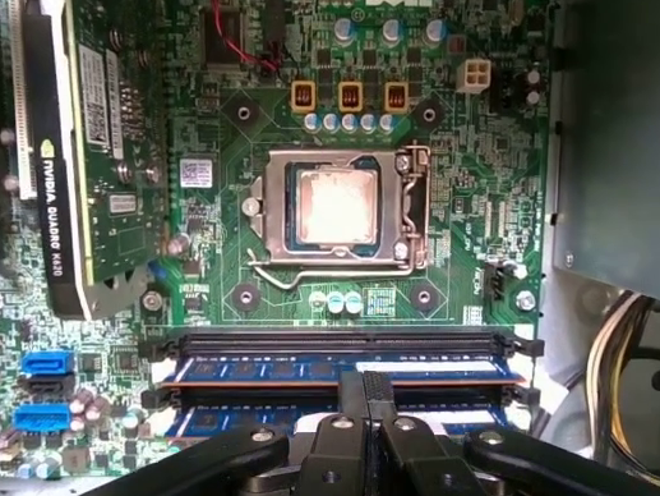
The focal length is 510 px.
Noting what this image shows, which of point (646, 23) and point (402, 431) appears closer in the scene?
point (402, 431)

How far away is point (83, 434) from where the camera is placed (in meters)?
0.216

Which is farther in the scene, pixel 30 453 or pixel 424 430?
pixel 30 453

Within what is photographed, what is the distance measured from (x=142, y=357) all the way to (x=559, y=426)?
0.191m

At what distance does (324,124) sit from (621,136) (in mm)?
106

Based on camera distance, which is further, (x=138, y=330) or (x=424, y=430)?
(x=138, y=330)

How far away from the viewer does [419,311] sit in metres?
0.215

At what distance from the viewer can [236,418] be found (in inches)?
7.63

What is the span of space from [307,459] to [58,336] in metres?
0.157

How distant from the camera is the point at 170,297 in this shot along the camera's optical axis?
0.691 feet

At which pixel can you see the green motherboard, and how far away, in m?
[450,235], 0.212 m

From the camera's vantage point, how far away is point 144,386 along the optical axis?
214 mm

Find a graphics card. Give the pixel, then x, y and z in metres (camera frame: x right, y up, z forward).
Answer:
(67, 134), at (-0.070, 0.030, 0.133)

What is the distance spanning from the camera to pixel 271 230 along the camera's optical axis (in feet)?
0.676

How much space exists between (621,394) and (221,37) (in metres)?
0.235

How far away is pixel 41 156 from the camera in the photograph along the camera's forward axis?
5.32 inches

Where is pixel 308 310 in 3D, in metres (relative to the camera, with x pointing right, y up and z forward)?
(-0.009, -0.026, 0.213)

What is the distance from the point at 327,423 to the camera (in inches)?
4.84

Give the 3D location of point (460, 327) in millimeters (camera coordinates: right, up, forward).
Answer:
(55, -34, 216)

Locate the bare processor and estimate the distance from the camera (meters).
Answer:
(335, 211), 0.205 meters
